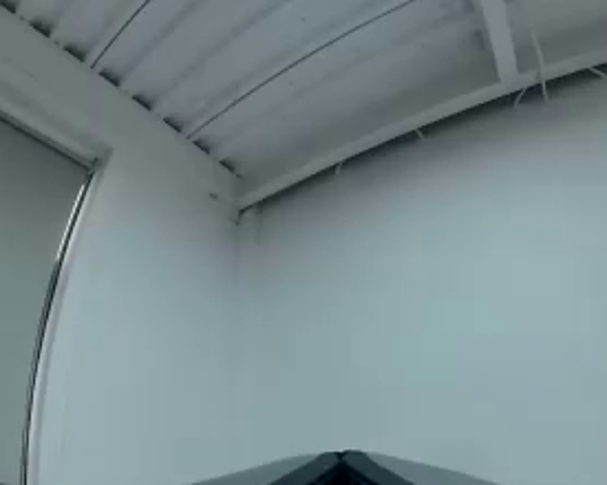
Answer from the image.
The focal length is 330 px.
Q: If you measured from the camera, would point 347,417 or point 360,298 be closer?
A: Point 347,417
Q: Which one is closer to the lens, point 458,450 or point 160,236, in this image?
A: Point 458,450
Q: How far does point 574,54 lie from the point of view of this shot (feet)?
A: 4.1 feet
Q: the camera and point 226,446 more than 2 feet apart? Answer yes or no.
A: Yes
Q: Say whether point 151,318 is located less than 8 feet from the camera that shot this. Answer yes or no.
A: Yes
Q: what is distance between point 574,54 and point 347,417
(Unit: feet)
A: 7.0 feet
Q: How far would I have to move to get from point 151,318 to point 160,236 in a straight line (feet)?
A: 1.5 feet
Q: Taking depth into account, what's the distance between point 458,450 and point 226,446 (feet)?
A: 4.2 feet
